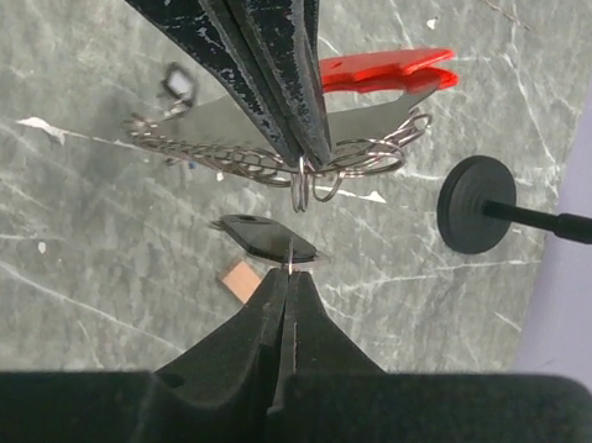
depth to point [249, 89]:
112 mm
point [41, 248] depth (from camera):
388 mm
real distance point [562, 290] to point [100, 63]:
577 mm
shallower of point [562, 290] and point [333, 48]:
point [333, 48]
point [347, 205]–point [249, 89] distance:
404 mm
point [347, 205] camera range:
512 mm
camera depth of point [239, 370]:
78 mm
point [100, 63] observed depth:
382 mm
